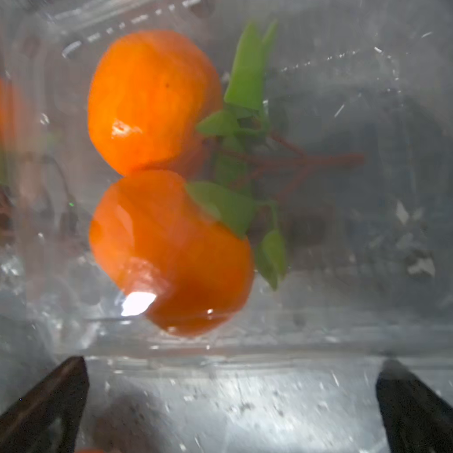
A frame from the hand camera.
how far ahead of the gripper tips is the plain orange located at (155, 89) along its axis 67mm
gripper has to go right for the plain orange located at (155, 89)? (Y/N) N
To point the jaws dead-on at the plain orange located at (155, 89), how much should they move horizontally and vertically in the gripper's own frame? 34mm to the left and 73mm up
